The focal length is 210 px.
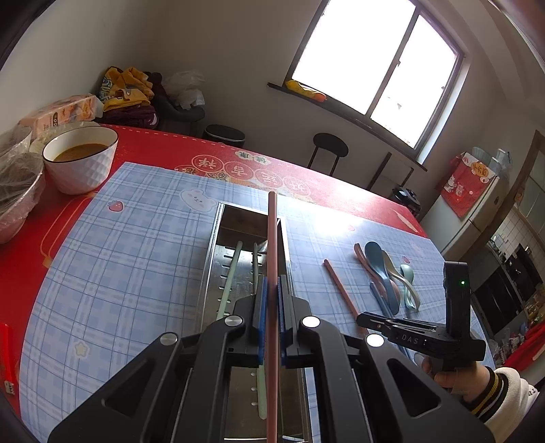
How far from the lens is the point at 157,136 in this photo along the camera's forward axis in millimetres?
455

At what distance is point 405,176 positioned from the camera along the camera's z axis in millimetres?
1532

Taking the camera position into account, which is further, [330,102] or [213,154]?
[330,102]

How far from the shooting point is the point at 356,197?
0.61 meters

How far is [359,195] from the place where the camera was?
2.079ft

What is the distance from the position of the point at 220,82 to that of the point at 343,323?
4.057 ft

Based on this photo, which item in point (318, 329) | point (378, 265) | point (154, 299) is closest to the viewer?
point (318, 329)

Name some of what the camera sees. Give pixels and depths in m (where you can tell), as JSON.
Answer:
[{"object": "pink chopstick", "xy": [273, 245], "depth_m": 0.137}, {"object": "steel utensil tray", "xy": [209, 273]}, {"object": "bin", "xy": [225, 136], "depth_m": 0.988}, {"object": "stool", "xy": [330, 142], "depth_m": 1.212}]

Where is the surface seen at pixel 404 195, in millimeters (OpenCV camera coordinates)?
(953, -220, 1268)

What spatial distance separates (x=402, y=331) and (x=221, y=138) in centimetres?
104.5

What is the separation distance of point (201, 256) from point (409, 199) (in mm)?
1473

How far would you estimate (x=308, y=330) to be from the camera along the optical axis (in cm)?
7.3

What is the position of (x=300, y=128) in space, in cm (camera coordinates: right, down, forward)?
(18.4, -61.2, 120.8)

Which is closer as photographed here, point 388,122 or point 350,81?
point 350,81

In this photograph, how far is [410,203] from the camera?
124.0cm

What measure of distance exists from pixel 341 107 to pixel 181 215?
54.52 inches

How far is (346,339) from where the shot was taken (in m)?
0.07

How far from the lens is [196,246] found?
0.26 m
